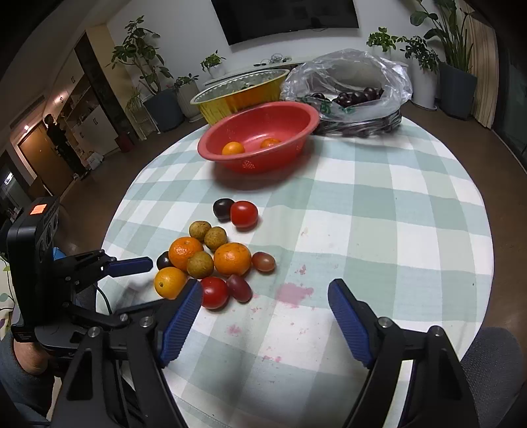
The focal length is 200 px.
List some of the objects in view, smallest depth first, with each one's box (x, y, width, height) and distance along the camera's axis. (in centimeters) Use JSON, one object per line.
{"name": "red tomato", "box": [200, 277, 29, 32], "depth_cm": 17.1}
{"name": "red grape", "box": [227, 275, 25, 28], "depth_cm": 17.5}
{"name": "red grape", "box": [252, 252, 24, 20], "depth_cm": 18.4}
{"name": "red tomato", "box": [230, 201, 28, 27], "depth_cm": 22.1}
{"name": "black plum", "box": [213, 198, 22, 24], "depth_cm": 24.0}
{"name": "black plum", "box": [363, 87, 14, 14], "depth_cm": 30.0}
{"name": "red plastic basin", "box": [198, 101, 121, 72], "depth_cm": 32.8}
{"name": "clear plastic bag", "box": [281, 49, 131, 87], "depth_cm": 35.3}
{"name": "green potted plant", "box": [201, 50, 25, 29], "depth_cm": 149.7}
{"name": "green potted plant", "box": [173, 73, 29, 49], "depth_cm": 168.5}

